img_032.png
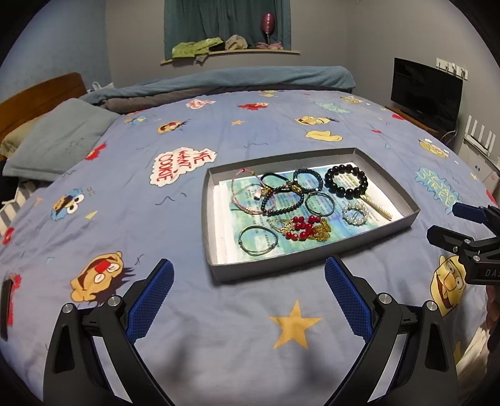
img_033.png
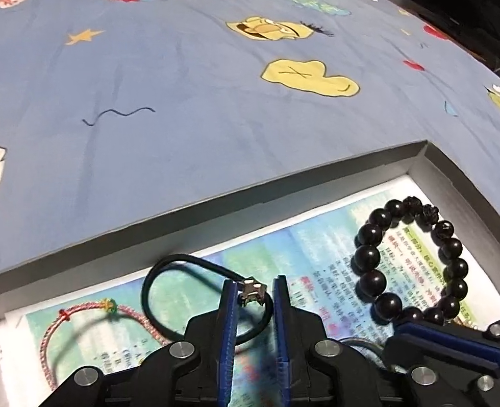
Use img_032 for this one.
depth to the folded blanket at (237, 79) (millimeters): 966
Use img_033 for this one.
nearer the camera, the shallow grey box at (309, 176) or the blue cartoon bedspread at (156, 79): shallow grey box
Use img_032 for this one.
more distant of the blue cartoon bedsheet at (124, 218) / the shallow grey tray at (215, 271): blue cartoon bedsheet
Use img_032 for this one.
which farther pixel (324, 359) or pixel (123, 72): pixel (123, 72)
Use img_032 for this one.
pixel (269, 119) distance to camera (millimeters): 582
